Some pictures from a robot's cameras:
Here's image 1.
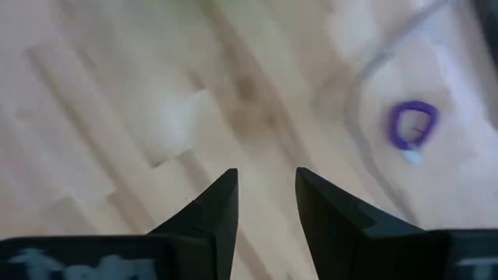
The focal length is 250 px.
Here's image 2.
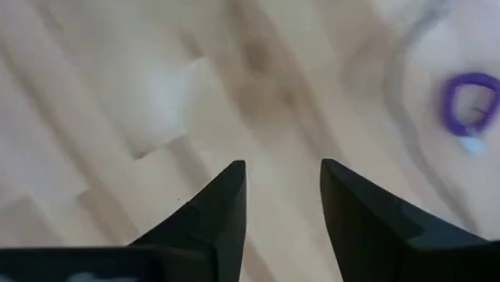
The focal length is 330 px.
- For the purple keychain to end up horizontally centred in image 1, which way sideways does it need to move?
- Left
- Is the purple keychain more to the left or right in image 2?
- Right
